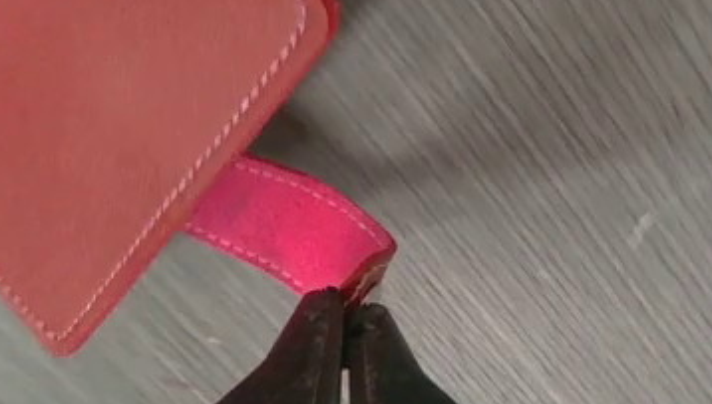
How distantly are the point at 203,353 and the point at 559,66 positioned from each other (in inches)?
4.62

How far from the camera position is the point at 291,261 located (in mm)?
158

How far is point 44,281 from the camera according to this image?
0.541ft

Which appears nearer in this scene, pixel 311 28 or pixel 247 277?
pixel 311 28

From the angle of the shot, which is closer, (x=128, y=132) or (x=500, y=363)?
(x=128, y=132)

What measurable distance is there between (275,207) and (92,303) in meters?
0.040

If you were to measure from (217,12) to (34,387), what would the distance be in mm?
155

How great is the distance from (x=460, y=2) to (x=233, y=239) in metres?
0.060

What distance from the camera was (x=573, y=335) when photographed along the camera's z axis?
0.184 meters

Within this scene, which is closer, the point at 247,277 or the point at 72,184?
the point at 72,184

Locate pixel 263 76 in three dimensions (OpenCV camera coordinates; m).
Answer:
(-0.014, -0.019, 0.130)

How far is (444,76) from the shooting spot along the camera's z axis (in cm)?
15.5

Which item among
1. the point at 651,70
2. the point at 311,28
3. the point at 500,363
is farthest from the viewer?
the point at 500,363

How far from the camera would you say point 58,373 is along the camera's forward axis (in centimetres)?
23.7

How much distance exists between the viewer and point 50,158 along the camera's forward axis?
0.154m

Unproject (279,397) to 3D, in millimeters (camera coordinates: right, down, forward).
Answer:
(-9, 22, 97)

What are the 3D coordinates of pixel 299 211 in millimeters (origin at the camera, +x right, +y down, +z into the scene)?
(-10, 2, 155)

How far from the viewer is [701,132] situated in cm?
15.0

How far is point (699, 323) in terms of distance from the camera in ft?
0.574

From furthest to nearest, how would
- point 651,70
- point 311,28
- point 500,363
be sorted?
point 500,363
point 651,70
point 311,28

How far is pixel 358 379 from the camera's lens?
4.17 inches

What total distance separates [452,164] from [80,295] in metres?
0.075

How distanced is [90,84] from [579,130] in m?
0.086
